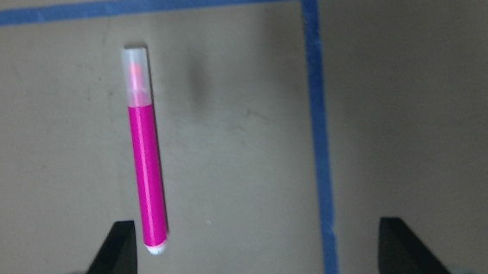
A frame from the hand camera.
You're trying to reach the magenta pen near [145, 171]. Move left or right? Left
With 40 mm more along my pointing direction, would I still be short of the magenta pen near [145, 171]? Yes
